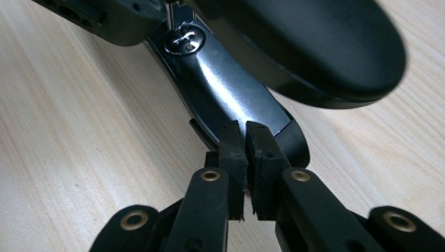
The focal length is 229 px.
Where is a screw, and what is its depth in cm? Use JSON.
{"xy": [181, 39], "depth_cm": 14.4}
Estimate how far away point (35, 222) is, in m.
0.114
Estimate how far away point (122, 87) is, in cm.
14.7
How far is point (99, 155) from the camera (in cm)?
13.0
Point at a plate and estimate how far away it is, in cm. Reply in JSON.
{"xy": [225, 89], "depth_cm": 13.4}
